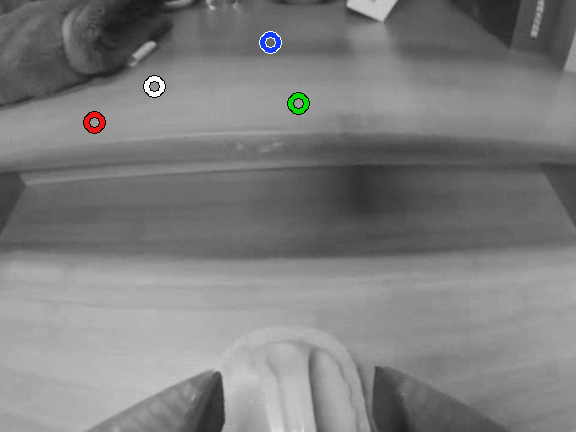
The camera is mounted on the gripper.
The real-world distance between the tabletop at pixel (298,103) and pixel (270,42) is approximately 4.0 inches.
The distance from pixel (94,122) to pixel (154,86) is 1.7 inches.
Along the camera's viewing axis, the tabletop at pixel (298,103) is 6.7 inches out.
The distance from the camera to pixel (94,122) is 6.7 inches.
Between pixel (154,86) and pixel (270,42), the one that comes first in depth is pixel (154,86).
